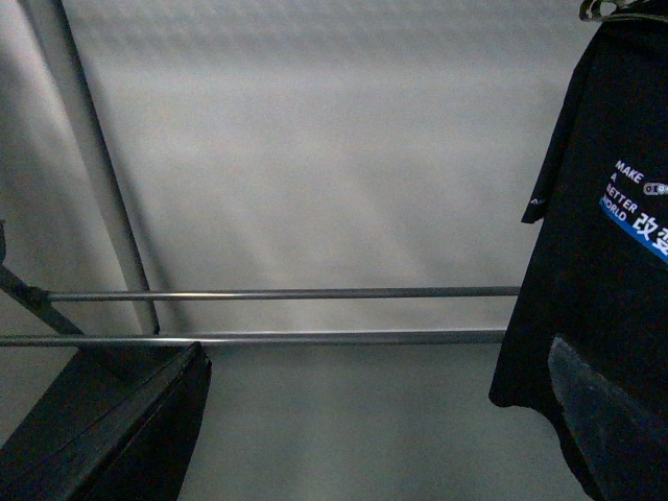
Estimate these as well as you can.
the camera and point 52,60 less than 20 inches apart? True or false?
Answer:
False
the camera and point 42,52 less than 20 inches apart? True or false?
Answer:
False
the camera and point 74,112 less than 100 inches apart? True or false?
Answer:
True
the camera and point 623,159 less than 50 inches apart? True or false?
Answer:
True
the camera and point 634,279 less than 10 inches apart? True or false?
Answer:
False
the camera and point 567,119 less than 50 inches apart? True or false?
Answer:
True
